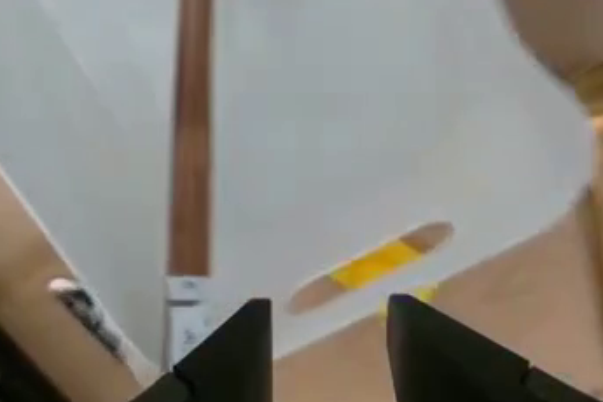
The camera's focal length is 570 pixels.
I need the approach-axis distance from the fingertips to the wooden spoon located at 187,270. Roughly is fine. About 0.04 m.
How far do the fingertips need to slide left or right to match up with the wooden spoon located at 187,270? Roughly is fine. 0.03 m to the left.
